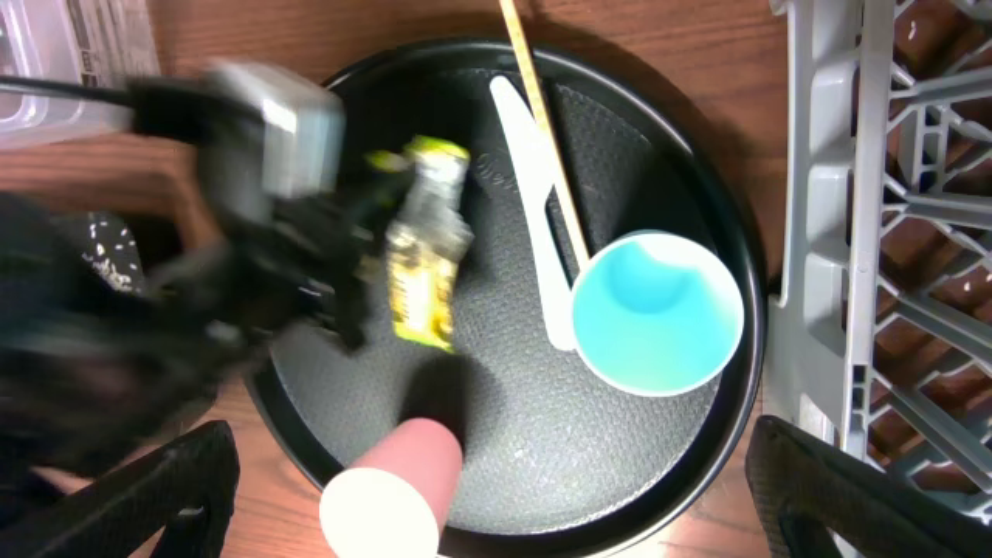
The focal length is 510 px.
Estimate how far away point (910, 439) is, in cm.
28.8
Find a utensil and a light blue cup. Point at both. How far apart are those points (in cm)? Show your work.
Utensil: at (524, 140), depth ≈ 29.9 cm
Light blue cup: at (656, 299), depth ≈ 29.5 cm
Gap across the image ≈ 12.2 cm
Depth gap = 29.9 - 29.5 = 0.4 cm
Total distance = √(gap across the image² + depth gap²) = √(12.2² + 0.4²) = 12.2 cm
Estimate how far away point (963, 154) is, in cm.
24.3
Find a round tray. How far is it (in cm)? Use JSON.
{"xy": [594, 459], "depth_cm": 34.2}
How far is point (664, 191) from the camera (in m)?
0.292
